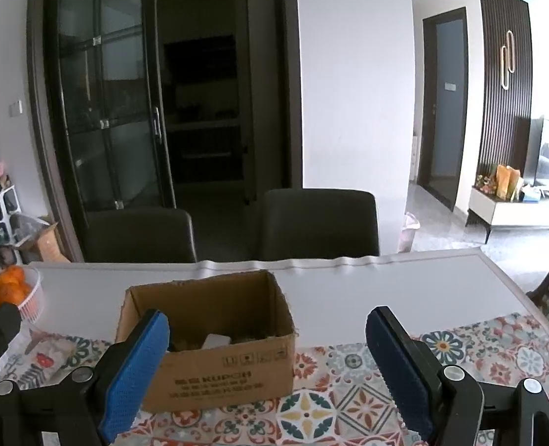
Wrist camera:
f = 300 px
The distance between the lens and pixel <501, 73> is 6 ft.
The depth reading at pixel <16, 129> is 4 ft.
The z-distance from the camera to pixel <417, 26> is 9 ft.
